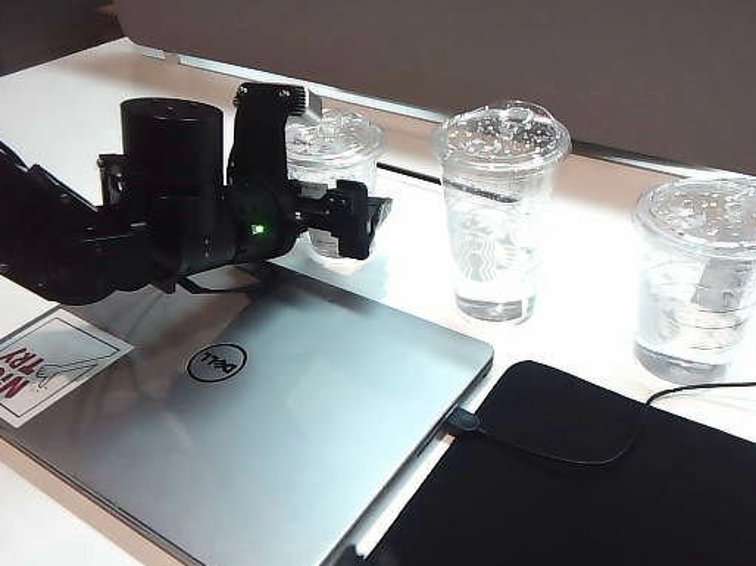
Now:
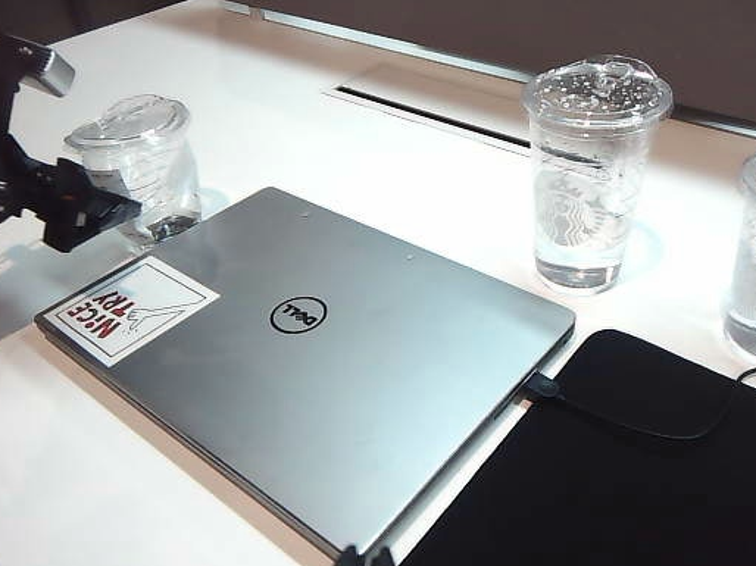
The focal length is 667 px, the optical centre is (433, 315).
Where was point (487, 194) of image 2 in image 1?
[406, 233]
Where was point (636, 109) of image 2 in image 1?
[536, 152]
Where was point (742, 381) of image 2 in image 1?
[650, 404]
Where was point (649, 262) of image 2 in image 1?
[562, 293]
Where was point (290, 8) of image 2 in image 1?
[207, 52]
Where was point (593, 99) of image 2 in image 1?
[496, 143]
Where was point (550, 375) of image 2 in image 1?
[471, 409]
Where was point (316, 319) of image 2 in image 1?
[236, 366]
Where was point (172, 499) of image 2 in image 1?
[86, 563]
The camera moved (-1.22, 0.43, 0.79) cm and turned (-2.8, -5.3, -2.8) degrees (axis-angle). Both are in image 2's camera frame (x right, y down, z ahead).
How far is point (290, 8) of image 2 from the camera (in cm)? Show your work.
Match in image 1: (207, 52)
Lens distortion: small
Corrected for the turn = (207, 52) rotated by (2.8, 5.3, 2.8) degrees = (284, 12)
Disparity in x = 284 - 290 = -6 px, too small to triangulate
Estimated depth ~ 100.8 cm
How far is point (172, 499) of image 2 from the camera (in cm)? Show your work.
Match in image 1: (86, 563)
Lens distortion: small
Corrected for the turn = (86, 563) rotated by (2.8, 5.3, 2.8) degrees = (156, 502)
Disparity in x = 156 - 172 = -16 px
Pixels from centre = 156 - 433 = -277 px
Depth = (focal length * move right - pixels from centre * move ahead) / disparity = (667 * (-1.22) - (-277) * 0.79) / (-16) = (-813.74 - (-218.83)) / (-16) = -594.91 / (-16) = 37.2 cm
